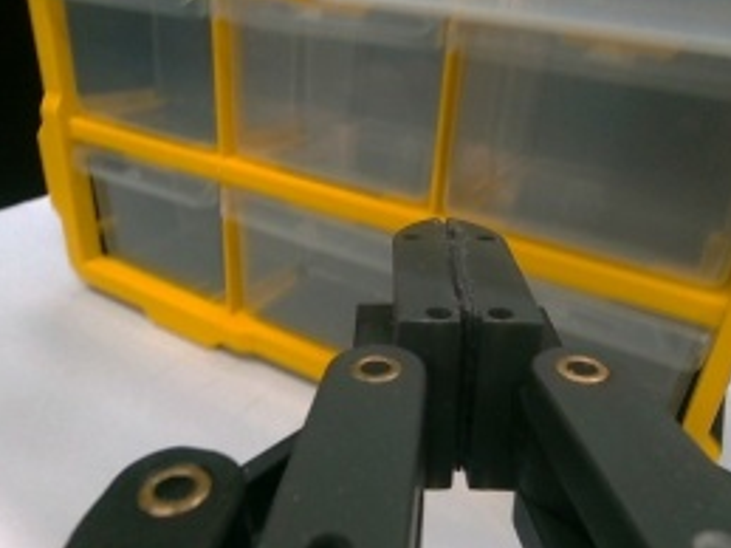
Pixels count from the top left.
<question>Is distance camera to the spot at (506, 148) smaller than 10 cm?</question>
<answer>No</answer>
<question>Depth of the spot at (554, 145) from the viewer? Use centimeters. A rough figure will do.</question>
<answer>23 cm</answer>
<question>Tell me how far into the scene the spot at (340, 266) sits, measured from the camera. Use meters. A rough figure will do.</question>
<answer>0.31 m</answer>
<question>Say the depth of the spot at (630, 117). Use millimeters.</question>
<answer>212 mm</answer>
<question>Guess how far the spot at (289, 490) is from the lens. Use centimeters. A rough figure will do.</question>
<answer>6 cm</answer>
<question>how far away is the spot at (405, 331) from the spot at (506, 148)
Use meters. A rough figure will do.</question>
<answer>0.17 m</answer>
